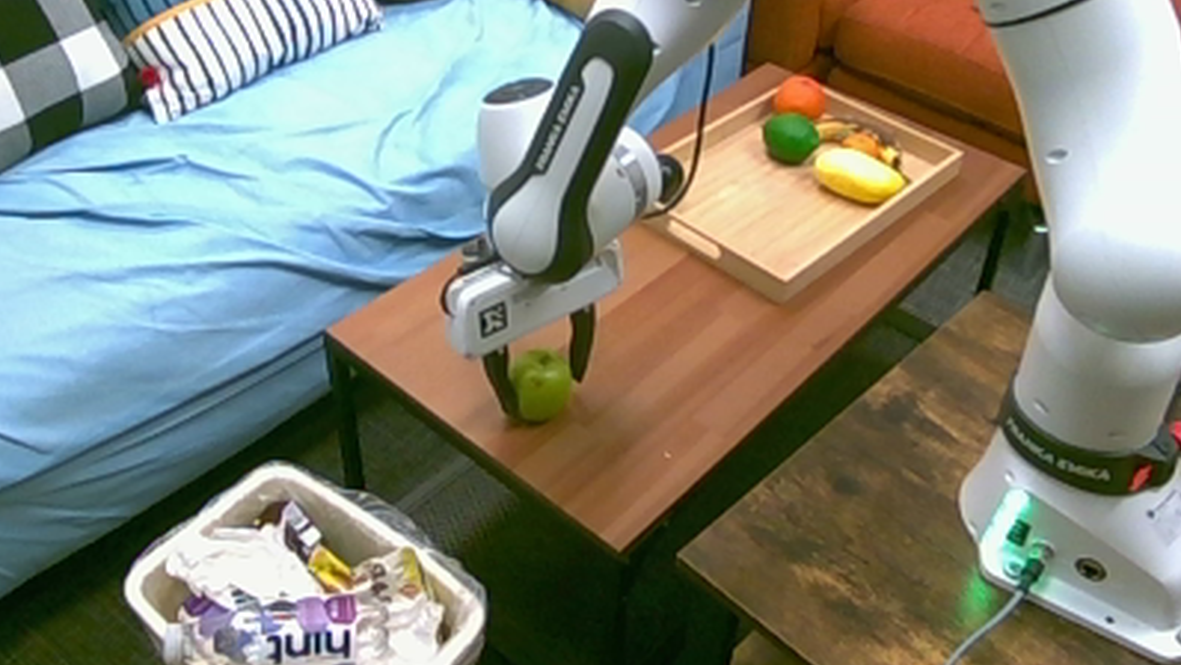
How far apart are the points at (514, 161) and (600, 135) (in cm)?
16.6
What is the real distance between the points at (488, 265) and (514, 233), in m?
0.152
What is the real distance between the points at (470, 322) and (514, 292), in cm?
5.5
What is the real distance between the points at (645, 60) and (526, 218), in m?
0.172
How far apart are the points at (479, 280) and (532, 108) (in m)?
0.182
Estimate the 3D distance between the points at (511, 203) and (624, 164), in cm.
11.2
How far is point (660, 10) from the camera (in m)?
0.892
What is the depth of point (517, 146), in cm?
106.7
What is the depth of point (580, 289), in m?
1.196
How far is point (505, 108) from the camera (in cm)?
105.9
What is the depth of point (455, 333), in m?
1.133
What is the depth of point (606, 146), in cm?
92.8
